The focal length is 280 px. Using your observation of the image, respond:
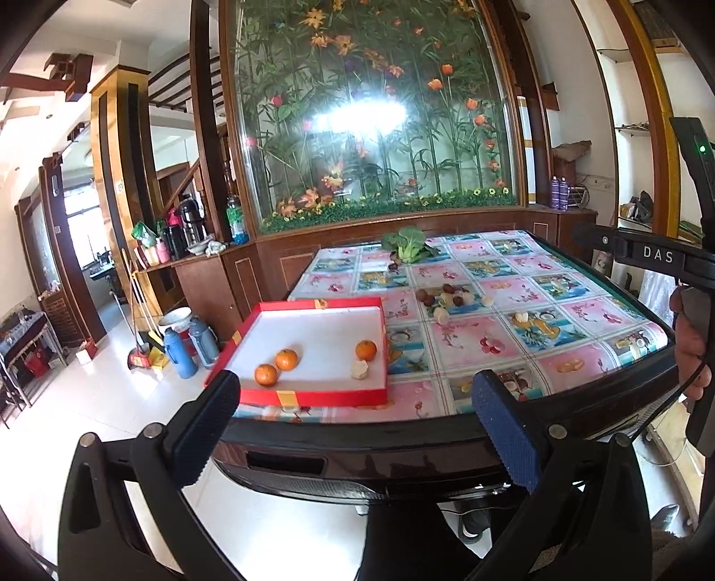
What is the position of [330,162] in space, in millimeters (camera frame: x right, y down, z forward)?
(-139, -773, 1476)

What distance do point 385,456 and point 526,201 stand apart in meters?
1.767

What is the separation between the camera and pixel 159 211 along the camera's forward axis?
1757mm

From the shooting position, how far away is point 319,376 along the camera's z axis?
0.376 m

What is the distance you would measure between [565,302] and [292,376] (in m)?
0.534

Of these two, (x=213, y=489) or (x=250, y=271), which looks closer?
(x=213, y=489)

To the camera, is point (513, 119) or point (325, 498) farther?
point (513, 119)

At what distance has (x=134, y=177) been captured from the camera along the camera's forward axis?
143.7 cm

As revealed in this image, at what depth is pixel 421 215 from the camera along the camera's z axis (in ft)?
4.930

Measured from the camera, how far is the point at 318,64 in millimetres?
1199

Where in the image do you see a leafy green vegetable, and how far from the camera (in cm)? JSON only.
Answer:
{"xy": [409, 244], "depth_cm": 73.8}

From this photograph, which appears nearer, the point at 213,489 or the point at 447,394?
the point at 447,394

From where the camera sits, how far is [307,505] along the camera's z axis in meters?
0.784

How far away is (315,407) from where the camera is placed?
32.8 centimetres

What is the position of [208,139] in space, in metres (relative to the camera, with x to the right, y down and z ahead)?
(-0.938, -0.991, 1.372)

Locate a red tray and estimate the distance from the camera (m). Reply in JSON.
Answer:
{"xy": [313, 398], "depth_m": 0.319}

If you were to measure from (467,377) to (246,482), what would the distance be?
328 millimetres

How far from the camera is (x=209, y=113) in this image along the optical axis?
4.381 feet

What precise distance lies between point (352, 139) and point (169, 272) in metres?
1.702
